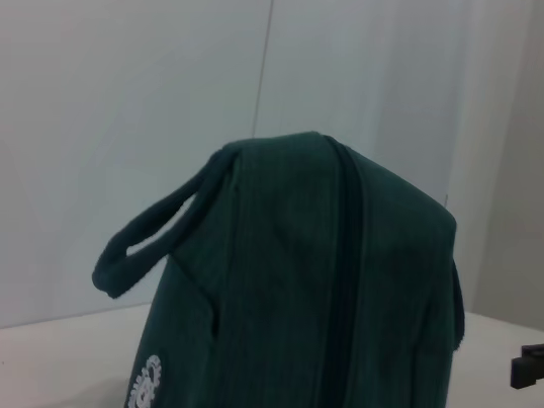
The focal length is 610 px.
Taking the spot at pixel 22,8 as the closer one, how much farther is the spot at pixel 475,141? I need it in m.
about 0.864 m
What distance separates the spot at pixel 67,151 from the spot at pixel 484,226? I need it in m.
about 1.178 m
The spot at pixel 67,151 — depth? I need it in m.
about 0.545 m
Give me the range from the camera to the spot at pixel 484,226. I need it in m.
about 1.496 m
